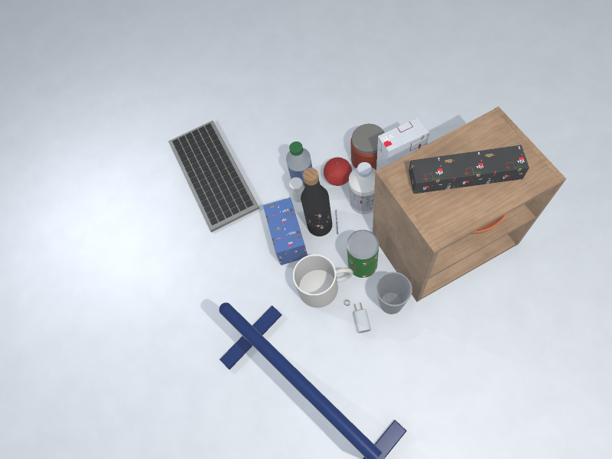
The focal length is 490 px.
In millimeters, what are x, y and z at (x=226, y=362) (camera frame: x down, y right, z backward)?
(283, -170, -1041)

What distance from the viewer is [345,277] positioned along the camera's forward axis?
3.522 feet

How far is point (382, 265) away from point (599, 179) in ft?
1.80

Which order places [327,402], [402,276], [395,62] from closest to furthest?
1. [327,402]
2. [402,276]
3. [395,62]

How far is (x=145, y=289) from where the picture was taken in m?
1.14

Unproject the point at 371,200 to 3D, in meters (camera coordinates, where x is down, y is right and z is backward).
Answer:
(-0.065, 0.148, -1.112)

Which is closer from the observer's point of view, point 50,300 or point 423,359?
point 423,359

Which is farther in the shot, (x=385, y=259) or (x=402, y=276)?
(x=385, y=259)

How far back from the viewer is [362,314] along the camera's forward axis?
1.05 metres

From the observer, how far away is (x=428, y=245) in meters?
0.82

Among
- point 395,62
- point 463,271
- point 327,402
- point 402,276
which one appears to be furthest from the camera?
point 395,62

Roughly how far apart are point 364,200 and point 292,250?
19.8 centimetres

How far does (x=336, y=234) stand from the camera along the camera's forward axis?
1152 millimetres

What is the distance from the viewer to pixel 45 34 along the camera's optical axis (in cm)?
154.3

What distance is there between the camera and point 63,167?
131.7cm

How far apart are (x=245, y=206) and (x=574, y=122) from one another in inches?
32.87

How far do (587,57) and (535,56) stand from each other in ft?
0.42

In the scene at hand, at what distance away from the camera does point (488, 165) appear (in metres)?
0.82

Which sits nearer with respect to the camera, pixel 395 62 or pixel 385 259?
pixel 385 259

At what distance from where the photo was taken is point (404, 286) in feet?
3.33

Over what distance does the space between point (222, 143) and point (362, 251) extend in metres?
0.51

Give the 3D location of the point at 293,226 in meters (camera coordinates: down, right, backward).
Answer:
(-0.006, -0.028, -1.087)

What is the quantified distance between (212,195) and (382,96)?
1.703ft
